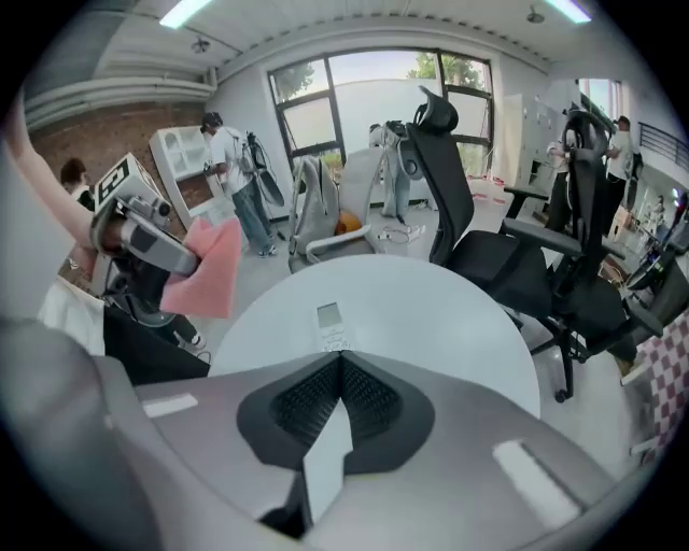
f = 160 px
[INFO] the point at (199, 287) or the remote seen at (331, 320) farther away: the remote seen at (331, 320)
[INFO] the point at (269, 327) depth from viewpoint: 0.262m
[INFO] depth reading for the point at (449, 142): 0.574m
